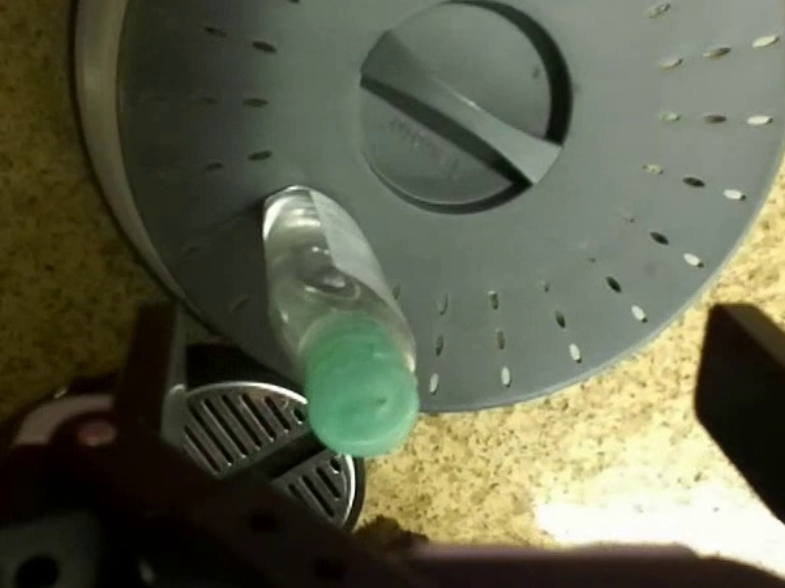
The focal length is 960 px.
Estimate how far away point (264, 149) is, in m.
0.292
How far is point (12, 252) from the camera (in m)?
0.385
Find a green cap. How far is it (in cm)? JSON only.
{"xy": [360, 386], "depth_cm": 19.4}
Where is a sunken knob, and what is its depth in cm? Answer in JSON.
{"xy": [451, 123], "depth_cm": 29.1}
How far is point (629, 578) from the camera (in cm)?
9.4
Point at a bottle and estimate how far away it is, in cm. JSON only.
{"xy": [334, 300], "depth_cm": 21.7}
